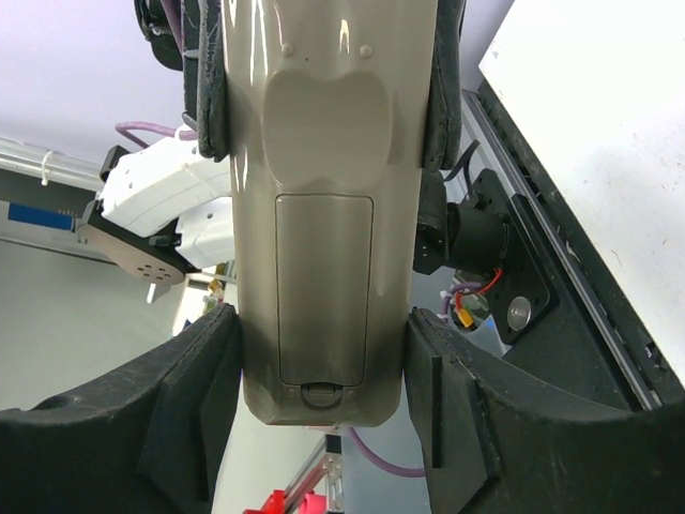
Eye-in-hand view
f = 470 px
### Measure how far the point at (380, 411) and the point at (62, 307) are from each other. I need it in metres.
approximately 3.312 meters

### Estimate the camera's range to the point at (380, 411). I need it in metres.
approximately 0.138 meters

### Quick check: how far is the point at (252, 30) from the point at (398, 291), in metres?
approximately 0.073 meters

